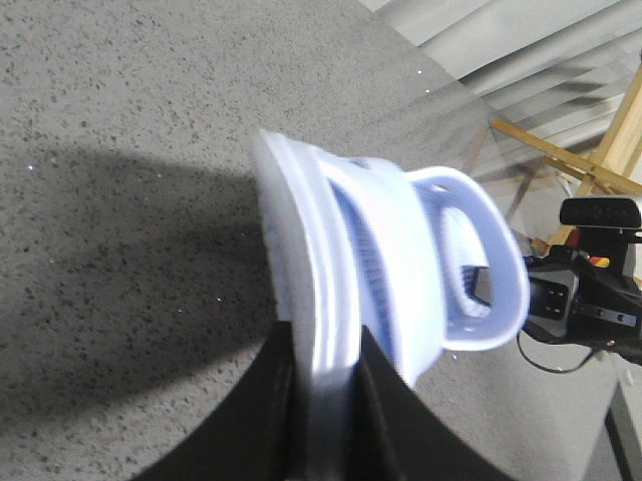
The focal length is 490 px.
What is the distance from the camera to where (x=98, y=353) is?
0.644 feet

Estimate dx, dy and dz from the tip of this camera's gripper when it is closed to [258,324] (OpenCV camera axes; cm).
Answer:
(-3.5, 2.4, 15.7)

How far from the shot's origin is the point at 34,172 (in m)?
0.197

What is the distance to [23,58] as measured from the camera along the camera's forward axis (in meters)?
0.207

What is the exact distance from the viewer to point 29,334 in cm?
17.8

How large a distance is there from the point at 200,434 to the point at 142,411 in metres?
0.153

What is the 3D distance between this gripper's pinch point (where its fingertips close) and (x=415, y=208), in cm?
8.5

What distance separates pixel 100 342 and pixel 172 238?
0.199 feet

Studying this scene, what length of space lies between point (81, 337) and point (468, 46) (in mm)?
695

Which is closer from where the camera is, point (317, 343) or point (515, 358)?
point (317, 343)

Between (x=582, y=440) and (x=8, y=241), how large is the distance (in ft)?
2.887

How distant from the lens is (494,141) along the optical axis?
0.937 m

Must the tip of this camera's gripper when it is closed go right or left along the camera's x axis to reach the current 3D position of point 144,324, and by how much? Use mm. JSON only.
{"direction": "left", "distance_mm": 76}

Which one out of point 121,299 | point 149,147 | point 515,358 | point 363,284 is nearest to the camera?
point 363,284

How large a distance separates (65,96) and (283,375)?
0.186m

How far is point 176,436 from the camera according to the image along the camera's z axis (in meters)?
0.212

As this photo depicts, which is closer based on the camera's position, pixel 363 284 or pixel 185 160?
pixel 363 284

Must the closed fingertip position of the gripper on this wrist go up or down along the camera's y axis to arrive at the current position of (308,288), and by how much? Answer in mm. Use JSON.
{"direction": "up", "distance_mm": 19}

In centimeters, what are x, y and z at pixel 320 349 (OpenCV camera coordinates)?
(0.0, 2.5, 9.4)

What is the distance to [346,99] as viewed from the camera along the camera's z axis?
0.456 m

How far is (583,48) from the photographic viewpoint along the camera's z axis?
80.9cm

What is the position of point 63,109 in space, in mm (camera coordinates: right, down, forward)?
(-111, -48, 215)

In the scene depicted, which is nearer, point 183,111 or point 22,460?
point 22,460

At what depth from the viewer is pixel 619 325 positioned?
320 millimetres

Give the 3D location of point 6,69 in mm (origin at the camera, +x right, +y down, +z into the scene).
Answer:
(-126, -60, 199)

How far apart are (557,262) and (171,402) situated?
0.889ft

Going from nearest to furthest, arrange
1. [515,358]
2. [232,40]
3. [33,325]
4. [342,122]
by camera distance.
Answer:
[33,325]
[232,40]
[342,122]
[515,358]
